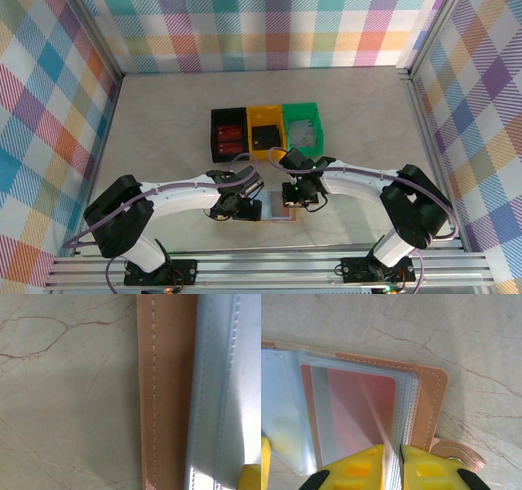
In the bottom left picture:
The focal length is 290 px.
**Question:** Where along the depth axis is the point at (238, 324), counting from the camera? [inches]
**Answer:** 3.0 in

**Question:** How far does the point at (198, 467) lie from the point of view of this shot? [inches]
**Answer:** 3.6 in

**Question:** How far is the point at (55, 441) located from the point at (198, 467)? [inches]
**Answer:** 1.8 in

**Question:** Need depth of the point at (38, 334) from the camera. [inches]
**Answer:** 3.0 in

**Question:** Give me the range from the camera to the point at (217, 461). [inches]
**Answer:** 3.6 in

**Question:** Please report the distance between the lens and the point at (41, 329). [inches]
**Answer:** 3.0 in

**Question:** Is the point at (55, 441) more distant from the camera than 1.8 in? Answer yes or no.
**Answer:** Yes

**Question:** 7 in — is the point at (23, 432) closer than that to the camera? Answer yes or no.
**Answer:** Yes

